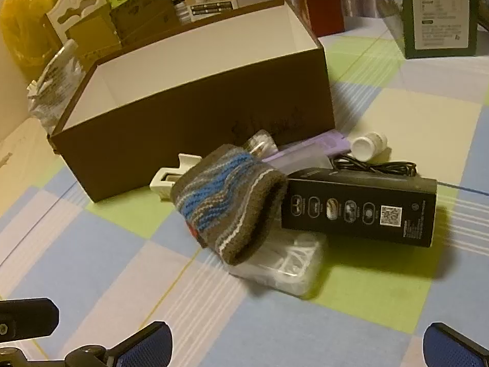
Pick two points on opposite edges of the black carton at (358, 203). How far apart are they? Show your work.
Actual size ≈ 12.0 cm
Endpoints: (285, 194), (434, 213)
Apparent size = √((434 - 285)² + (213 - 194)²) = 150 px
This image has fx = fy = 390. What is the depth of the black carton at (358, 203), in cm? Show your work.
Depth = focal length · actual size / apparent size = 390 · 12.0 / 150 = 31.2 cm
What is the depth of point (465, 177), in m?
0.383
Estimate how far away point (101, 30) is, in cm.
110.5
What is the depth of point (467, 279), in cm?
30.8
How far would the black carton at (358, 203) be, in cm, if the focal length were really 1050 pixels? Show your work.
Depth = focal length · actual size / apparent size = 1050 · 12.0 / 150 = 84.0 cm
